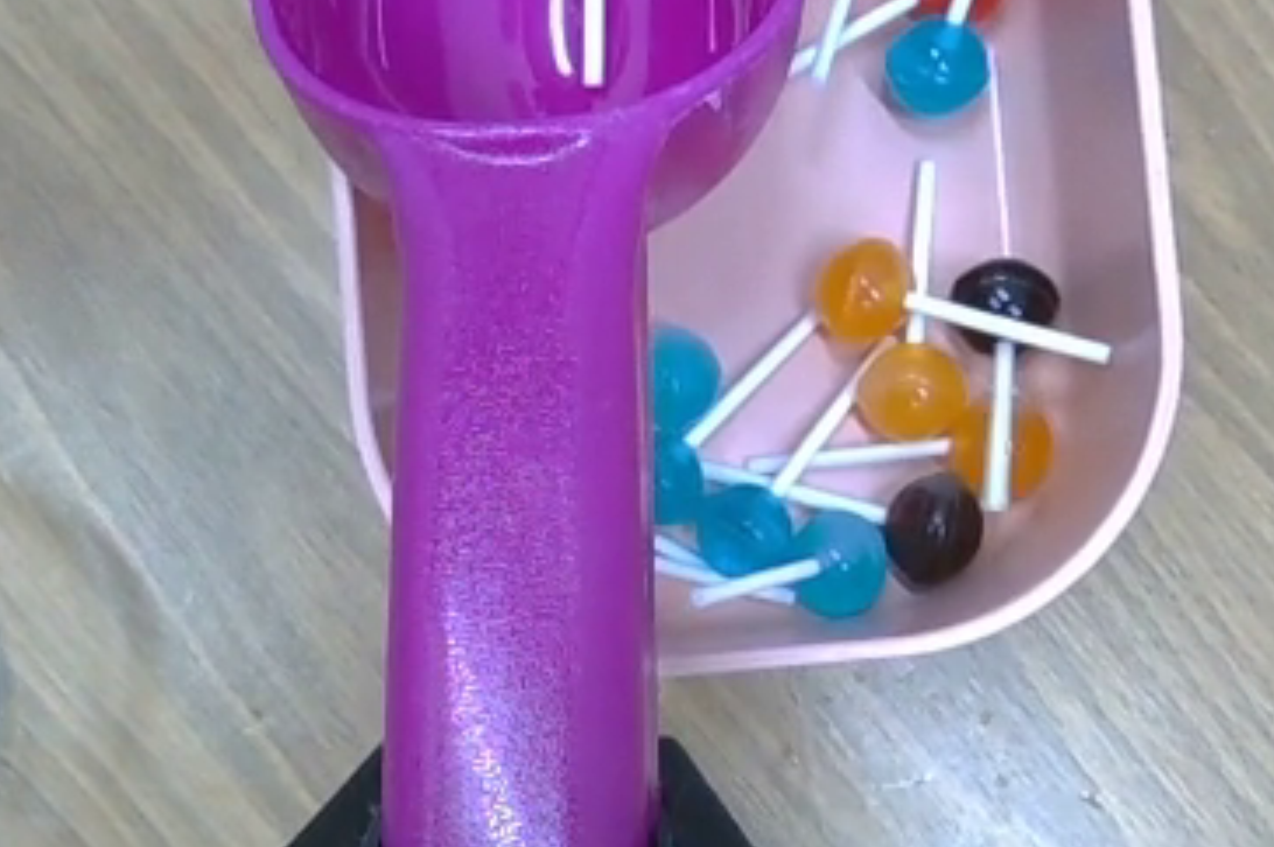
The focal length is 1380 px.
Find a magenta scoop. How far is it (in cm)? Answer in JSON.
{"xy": [544, 204], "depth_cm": 12.2}
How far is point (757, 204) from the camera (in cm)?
20.7
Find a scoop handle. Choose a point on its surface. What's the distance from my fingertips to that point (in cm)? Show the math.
Where the fingertips would meet: at (530, 770), depth ≈ 14.9 cm
Scoop handle: at (519, 719), depth ≈ 10.9 cm
Ahead = object depth − fingertip depth = 10.9 − 14.9 = -4.0 cm
Right of the fingertips ≈ 0.1 cm
Down from the fingertips ≈ -0.9 cm
Total distance = √(ahead² + right² + down²) = √((-4.0)² + 0.1² + (-0.9)²) = 4.1 cm
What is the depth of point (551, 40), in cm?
16.3
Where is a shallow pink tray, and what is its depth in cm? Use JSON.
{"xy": [1055, 169], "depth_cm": 20.0}
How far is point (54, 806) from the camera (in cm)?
21.8
